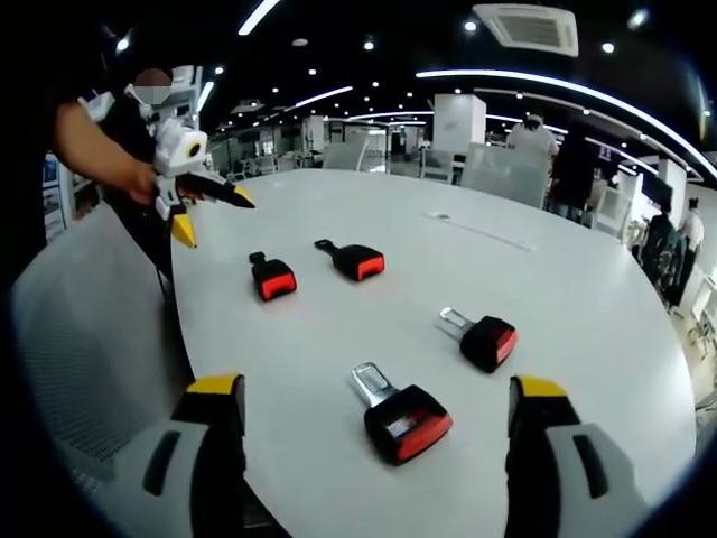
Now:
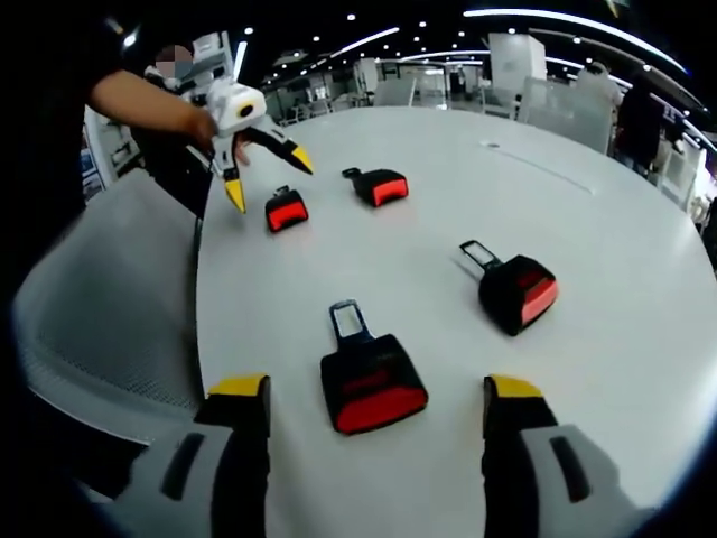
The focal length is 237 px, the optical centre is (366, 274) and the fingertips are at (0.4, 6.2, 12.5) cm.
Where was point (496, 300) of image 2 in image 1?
[476, 350]
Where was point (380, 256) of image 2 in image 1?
[374, 325]
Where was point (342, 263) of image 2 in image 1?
[343, 332]
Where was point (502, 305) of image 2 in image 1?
[481, 352]
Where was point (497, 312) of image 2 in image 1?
[476, 358]
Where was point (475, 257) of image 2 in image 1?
[453, 321]
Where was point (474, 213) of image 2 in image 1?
[440, 282]
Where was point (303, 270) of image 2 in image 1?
[307, 339]
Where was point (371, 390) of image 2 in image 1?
[411, 426]
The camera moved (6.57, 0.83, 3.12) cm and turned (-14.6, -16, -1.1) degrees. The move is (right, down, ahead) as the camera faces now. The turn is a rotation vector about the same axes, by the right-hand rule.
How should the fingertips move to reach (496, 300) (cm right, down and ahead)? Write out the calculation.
Same point in image 1: (476, 350)
Lens distortion: significant, but it mostly cancels in the depth
Corrected for the turn = (476, 350) rotated by (14.6, 16, 1.1) degrees = (561, 298)
Parallax in x = 561 - 496 = 65 px
Pixels from centre = 561 - 366 = 195 px
Depth = (focal length * move right - pixels from centre * move ahead) / parallax = (237 * 6.57 - 195 * 3.12) / 65 = (1557.09 - 608.4) / 65 = 948.69 / 65 = 14.6 cm
Right of the camera: about 9.0 cm
Down from the camera: about 1.8 cm
Offset = (right, down, depth) - fingertips = (9.0, 1.8, 14.6) - (0.4, 6.2, 12.5) = (8.6, -4.4, 2.1) cm
Between the fingers? no
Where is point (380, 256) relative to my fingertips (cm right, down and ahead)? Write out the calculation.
Same point in image 1: (374, 325)
Lens distortion: small
Corrected for the turn = (374, 325) rotated by (14.6, 16, 1.1) degrees = (442, 265)
Parallax in x = 442 - 380 = 62 px
Pixels from centre = 442 - 366 = 76 px
Depth = (focal length * move right - pixels from centre * move ahead) / parallax = (237 * 6.57 - 76 * 3.12) / 62 = (1557.09 - 237.12) / 62 = 1319.97 / 62 = 21.3 cm
Right of the camera = (x - centre x) * depth / focal length = (380 - 366) * 21.3 / 237 = 1.3 cm
Down from the camera = (y - centre y) * depth / focal length = (256 - 274) * 21.3 / 237 = -1.6 cm
Offset = (right, down, depth) - fingertips = (1.3, -1.6, 21.3) - (0.4, 6.2, 12.5) = (0.9, -7.8, 8.8) cm
Between the fingers? no
